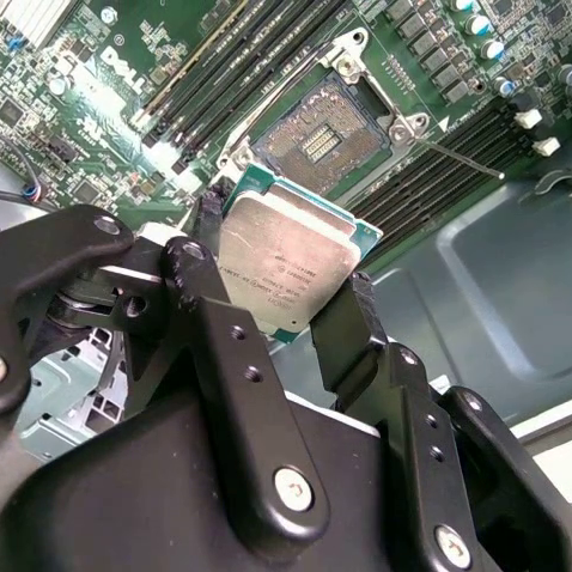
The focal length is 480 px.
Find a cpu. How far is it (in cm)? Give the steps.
Location: (288, 256)
Opposite edges: (222, 225), (337, 289)
Apparent span = sqrt((337 - 222)**2 + (289 - 225)**2) = 132 px
Real span ~ 4.2 cm
Distance = focal length * real span / apparent span = 480 * 4.2 / 132 = 15.3 cm
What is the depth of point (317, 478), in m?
0.066
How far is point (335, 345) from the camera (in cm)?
14.2
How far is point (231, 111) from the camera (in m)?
0.254
